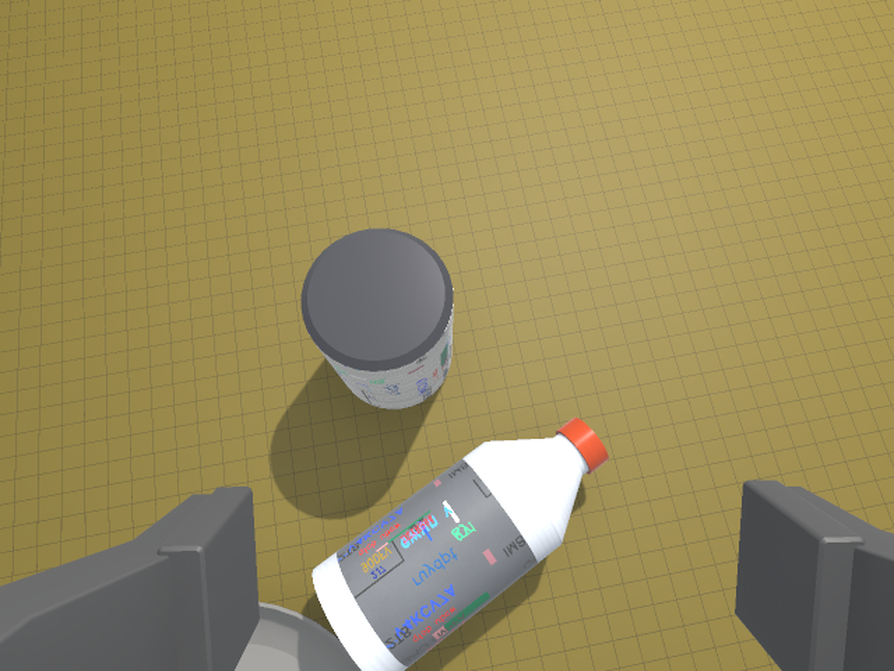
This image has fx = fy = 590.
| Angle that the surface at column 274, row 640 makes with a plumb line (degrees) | 69° |
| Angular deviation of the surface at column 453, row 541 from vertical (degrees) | 86° |
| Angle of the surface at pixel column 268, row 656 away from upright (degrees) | 90° |
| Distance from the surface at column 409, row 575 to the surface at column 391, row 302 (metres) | 0.132 metres |
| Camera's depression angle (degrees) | 73° |
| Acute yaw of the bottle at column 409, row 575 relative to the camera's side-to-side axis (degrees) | 36° |
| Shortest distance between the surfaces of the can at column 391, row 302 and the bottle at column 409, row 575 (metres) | 0.045 metres |
